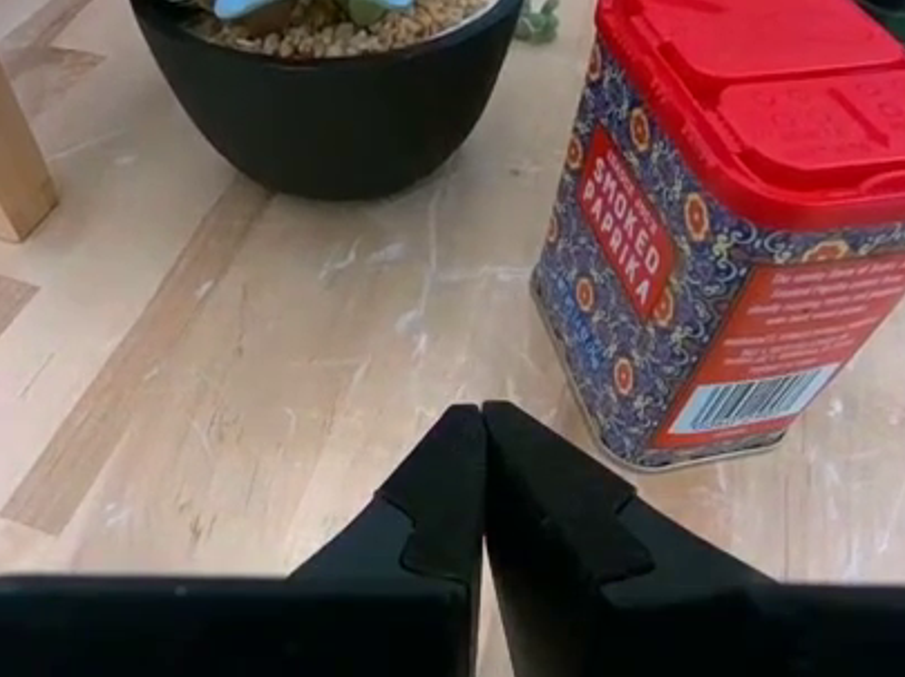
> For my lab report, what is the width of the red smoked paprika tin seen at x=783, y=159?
around 87 mm
